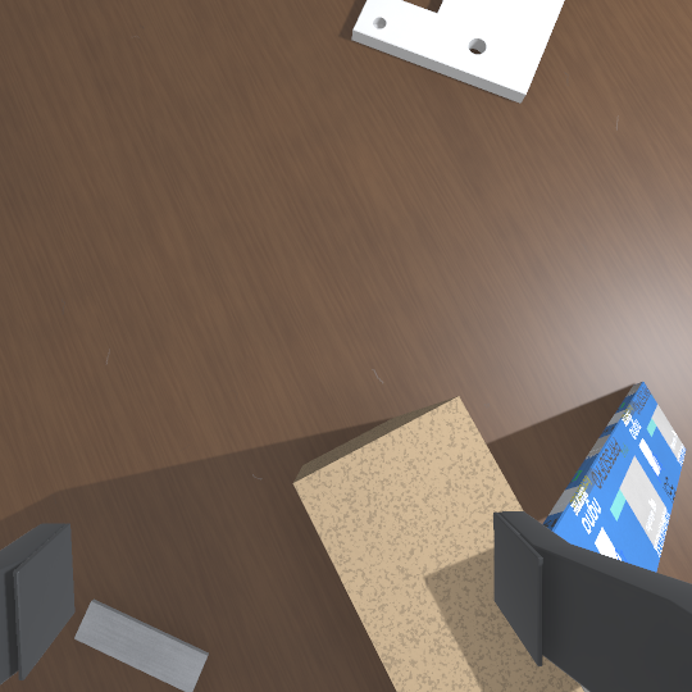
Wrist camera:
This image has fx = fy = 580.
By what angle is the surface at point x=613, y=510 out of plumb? 41 deg
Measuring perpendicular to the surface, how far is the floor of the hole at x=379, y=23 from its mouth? 5 mm
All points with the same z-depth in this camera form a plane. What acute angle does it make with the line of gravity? 80 deg
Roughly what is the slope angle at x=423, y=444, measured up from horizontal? 0 deg
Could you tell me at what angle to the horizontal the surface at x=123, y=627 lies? 0 deg
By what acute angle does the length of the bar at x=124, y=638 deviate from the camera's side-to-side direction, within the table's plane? 22 deg
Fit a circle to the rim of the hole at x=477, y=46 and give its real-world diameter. 11 mm
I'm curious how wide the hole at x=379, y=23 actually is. 8 mm
